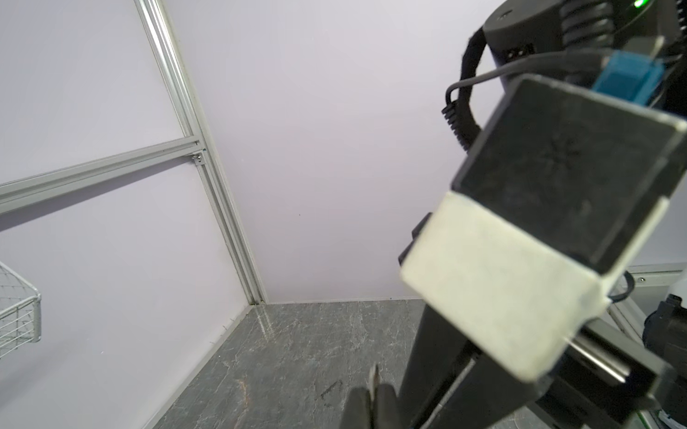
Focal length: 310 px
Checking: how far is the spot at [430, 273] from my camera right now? 61 mm
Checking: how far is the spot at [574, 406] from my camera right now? 119 mm
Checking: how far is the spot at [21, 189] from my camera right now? 428 mm
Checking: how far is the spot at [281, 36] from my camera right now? 620 mm
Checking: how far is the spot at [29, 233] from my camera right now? 455 mm
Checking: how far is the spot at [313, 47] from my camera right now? 609 mm
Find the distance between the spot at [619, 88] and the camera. 63 mm
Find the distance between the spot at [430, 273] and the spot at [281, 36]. 661 mm
